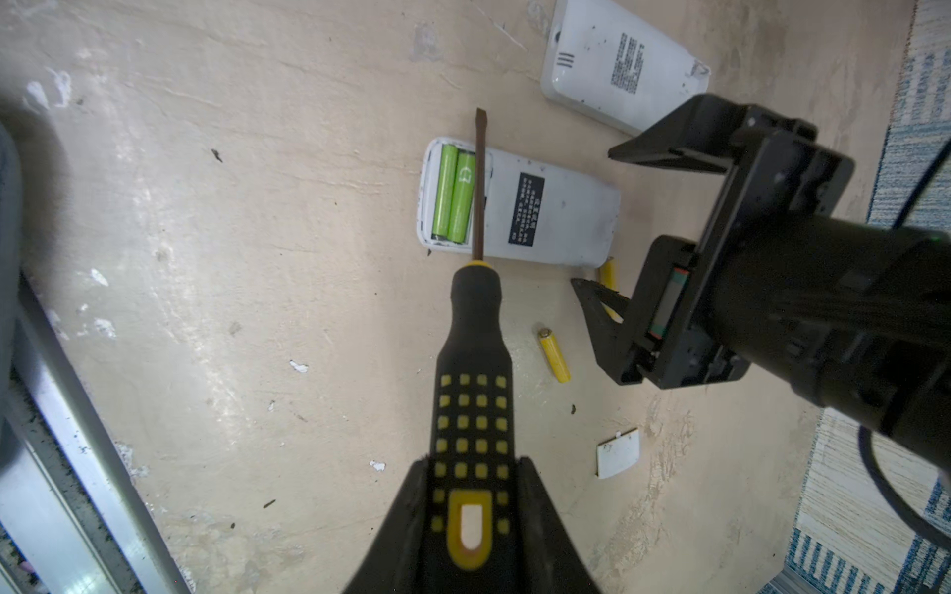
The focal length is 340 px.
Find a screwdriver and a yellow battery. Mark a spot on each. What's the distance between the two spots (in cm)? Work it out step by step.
Screwdriver: pixel (470, 528), depth: about 6.4 cm
Yellow battery: pixel (550, 345), depth: about 23.5 cm
Difference across the image: about 5.6 cm
Depth difference = 23.5 - 6.4 = 17.1 cm
Straight-line distance = sqrt(difference across the image^2 + depth difference^2) = sqrt(5.6^2 + 17.1^2) = 18.0 cm
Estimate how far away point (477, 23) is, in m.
0.17
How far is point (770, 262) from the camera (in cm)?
11.6
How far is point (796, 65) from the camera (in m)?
0.29
